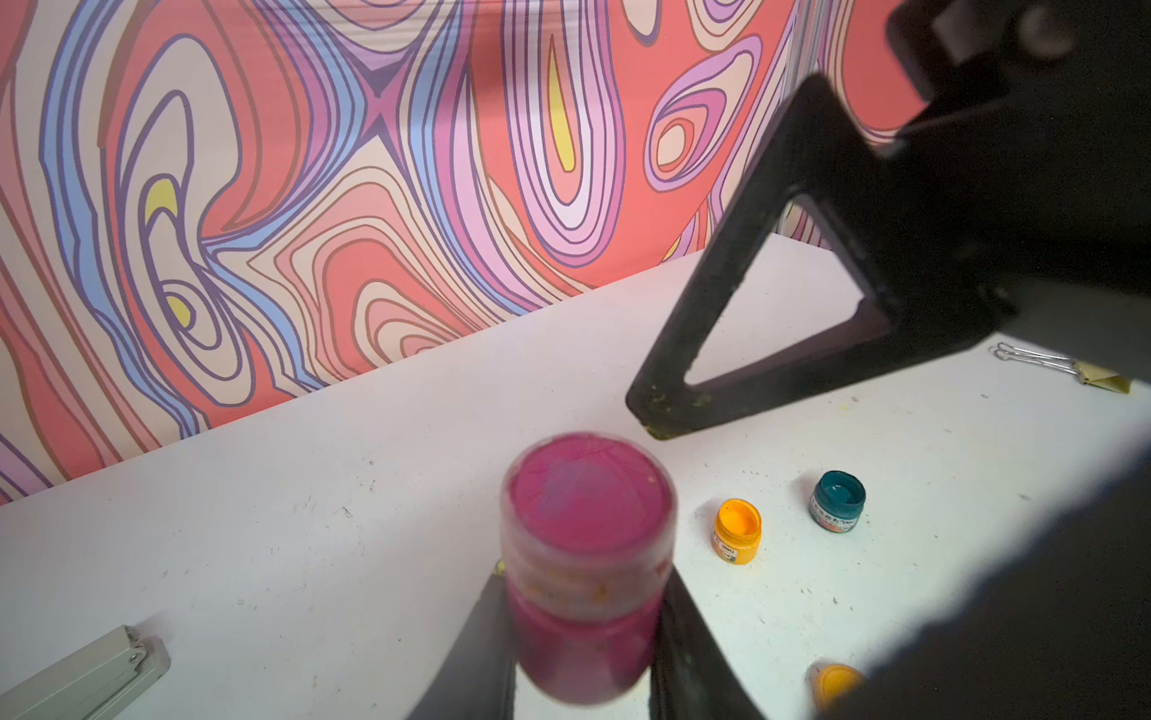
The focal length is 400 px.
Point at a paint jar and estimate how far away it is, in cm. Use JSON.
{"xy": [837, 498], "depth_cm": 31.5}
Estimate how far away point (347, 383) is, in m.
0.517
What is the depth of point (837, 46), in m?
0.657
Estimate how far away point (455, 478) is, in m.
0.383
